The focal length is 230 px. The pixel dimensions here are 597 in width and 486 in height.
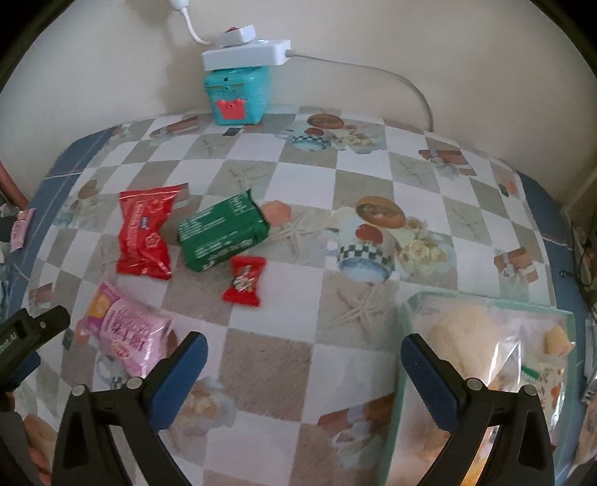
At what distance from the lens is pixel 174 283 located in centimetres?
18.4

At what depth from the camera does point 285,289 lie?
0.600 ft

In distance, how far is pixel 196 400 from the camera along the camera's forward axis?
0.134m

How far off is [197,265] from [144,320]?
6.4 centimetres

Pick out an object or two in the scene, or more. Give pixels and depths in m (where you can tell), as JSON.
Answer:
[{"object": "white power strip", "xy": [247, 57]}, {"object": "red bag", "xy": [146, 234], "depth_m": 0.165}, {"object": "teal box", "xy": [238, 95], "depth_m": 0.258}, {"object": "pink pack", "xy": [128, 335], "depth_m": 0.126}, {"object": "small red candy pack", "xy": [245, 280], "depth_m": 0.170}, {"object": "clear tray", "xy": [410, 301]}]

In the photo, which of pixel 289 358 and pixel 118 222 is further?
pixel 118 222

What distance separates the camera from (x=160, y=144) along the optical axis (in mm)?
297

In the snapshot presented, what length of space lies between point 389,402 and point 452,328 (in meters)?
0.077

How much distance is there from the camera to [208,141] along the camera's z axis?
11.37 inches

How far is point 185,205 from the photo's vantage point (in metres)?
0.228

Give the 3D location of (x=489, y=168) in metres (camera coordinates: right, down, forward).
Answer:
(0.324, -0.138, 0.285)

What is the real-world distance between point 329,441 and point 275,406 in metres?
0.049

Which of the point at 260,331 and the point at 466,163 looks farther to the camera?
the point at 466,163

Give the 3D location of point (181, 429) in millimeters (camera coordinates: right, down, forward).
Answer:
(-93, 141, 120)

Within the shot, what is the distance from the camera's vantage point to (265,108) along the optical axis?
32.0 centimetres

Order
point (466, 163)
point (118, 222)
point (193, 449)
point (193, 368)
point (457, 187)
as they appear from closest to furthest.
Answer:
point (193, 368) → point (193, 449) → point (118, 222) → point (457, 187) → point (466, 163)

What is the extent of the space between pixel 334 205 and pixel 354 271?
0.233 ft

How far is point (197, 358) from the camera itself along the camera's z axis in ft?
0.285
